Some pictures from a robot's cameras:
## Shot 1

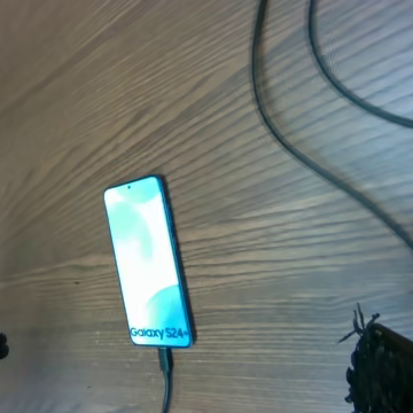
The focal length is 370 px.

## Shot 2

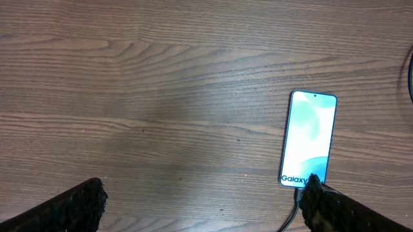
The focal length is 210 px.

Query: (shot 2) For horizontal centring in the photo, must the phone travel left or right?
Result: left
